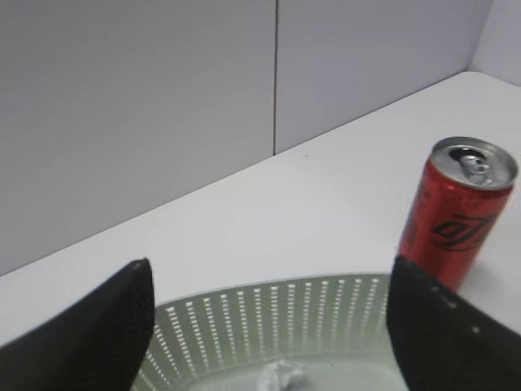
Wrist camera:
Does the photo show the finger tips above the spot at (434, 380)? Yes.
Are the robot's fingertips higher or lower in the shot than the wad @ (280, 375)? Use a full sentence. In the shot, the robot's fingertips appear higher than the wad @ (280, 375).
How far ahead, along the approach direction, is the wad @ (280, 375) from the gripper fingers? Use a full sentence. The wad @ (280, 375) lies ahead of the gripper tips, along the gripper axis, by 126 millimetres.
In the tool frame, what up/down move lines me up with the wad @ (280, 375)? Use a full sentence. The up/down offset of the wad @ (280, 375) from the tool axis, in the gripper frame, is 162 millimetres down.
